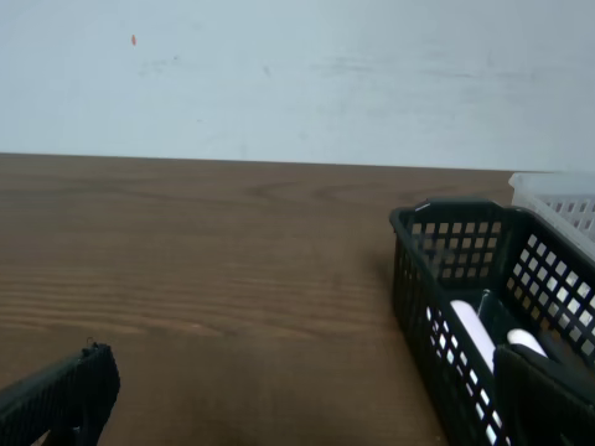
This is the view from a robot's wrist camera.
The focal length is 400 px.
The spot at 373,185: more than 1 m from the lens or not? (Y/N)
N
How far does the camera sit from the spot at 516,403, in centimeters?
8.3 cm
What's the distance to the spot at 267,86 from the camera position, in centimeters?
55.6 cm
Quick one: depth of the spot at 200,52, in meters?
0.529 m
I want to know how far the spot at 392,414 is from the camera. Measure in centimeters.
26.8 cm
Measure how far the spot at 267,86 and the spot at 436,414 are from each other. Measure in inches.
17.7 in
